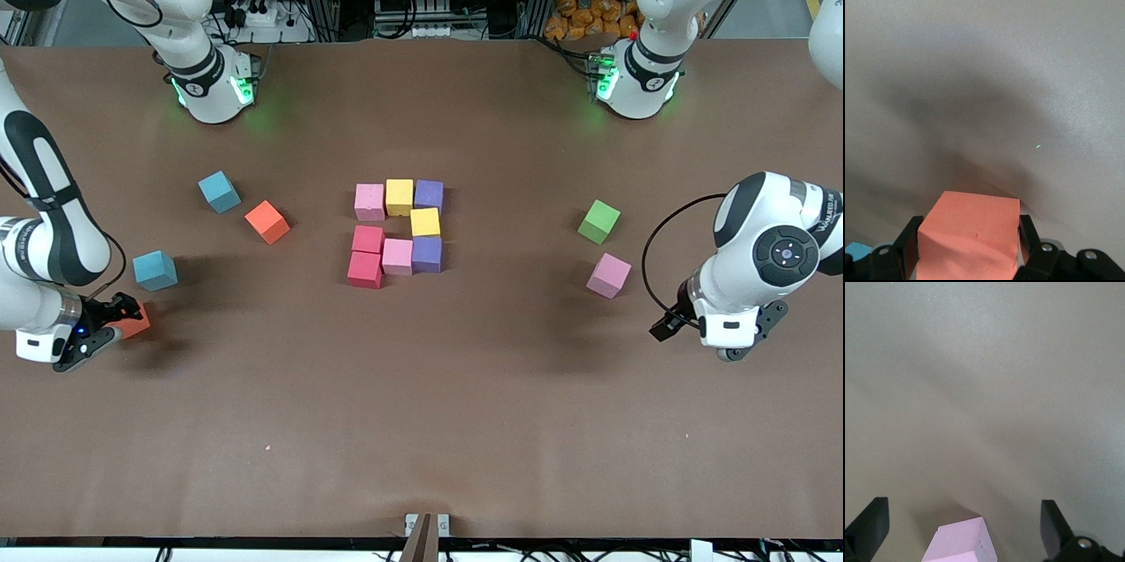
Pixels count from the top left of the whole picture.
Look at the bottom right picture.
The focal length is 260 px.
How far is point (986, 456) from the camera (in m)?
0.31
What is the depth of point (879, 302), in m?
0.30
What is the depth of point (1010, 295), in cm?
27.8
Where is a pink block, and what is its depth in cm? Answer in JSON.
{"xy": [961, 548], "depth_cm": 26.9}
